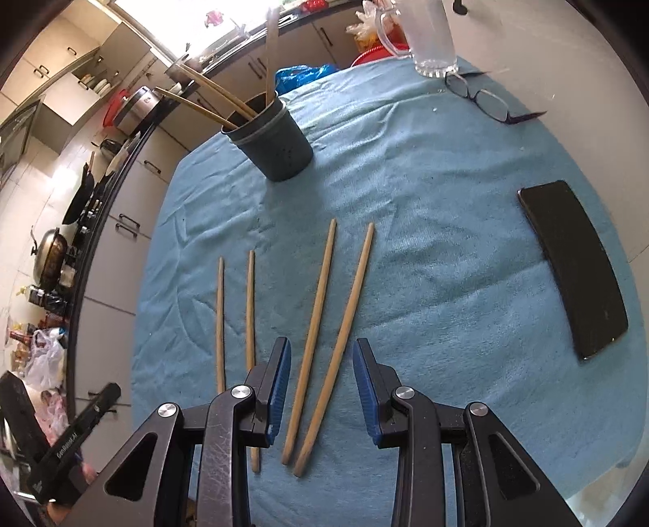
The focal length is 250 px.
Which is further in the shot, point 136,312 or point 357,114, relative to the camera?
point 136,312

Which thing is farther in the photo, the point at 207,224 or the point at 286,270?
the point at 207,224

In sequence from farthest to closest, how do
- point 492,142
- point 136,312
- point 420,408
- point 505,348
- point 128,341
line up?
point 128,341 → point 136,312 → point 492,142 → point 505,348 → point 420,408

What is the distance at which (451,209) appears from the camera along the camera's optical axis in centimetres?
20.1

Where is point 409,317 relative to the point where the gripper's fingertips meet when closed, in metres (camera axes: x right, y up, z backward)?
(0.069, 0.007, -0.058)

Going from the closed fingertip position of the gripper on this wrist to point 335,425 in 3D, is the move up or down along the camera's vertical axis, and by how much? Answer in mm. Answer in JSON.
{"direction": "down", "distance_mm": 82}

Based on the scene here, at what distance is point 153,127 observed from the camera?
1.064m

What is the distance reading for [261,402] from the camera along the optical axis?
0.076 metres

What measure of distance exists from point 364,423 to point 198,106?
0.372 meters

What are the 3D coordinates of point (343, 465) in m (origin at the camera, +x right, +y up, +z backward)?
(0.019, -0.152, -0.162)

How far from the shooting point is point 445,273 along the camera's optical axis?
186mm

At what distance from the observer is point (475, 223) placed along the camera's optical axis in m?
0.187

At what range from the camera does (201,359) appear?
0.264m

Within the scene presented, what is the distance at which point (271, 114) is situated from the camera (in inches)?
8.85

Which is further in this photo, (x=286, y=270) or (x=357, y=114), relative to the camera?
(x=357, y=114)

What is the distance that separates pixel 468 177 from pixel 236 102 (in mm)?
288

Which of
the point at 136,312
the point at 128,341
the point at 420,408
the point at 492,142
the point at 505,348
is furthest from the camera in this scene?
the point at 128,341

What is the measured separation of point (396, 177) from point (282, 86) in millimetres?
759

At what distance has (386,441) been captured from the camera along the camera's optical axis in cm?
6.6

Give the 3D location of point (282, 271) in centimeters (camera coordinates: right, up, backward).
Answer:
(-3.9, 0.9, -25.6)

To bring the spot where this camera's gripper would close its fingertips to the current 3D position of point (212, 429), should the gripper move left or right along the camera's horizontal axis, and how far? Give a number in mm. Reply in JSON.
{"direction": "left", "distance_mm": 33}

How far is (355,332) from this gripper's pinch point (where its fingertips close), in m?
0.079

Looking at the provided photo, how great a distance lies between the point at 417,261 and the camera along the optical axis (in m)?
0.200

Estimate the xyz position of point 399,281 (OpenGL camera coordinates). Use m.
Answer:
(0.066, -0.001, -0.201)

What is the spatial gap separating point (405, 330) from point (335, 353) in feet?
0.196

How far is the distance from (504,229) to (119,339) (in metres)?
1.167

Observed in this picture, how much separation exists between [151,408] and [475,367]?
410mm
